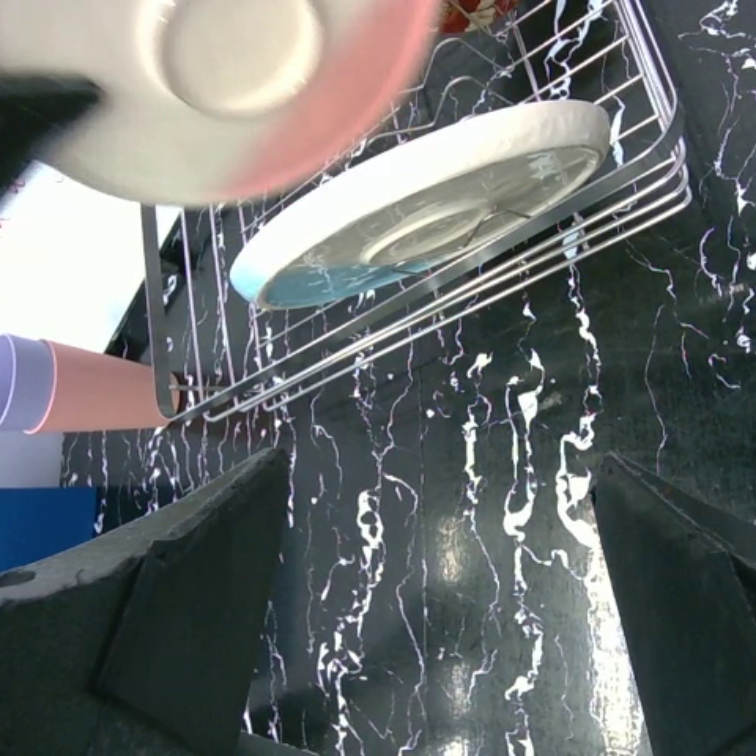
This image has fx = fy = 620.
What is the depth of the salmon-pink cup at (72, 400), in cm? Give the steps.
Physical size ≈ 7.7 cm
Opposite edges: (70, 432), (77, 349)
Size in the image = sqrt((77 - 70)^2 + (432 - 349)^2) = 83 px
Depth = focal length * physical size / size in the image = 620 * 7.7 / 83 = 57.5 cm
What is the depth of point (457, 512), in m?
0.426
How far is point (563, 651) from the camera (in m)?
0.371
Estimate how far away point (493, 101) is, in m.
0.451
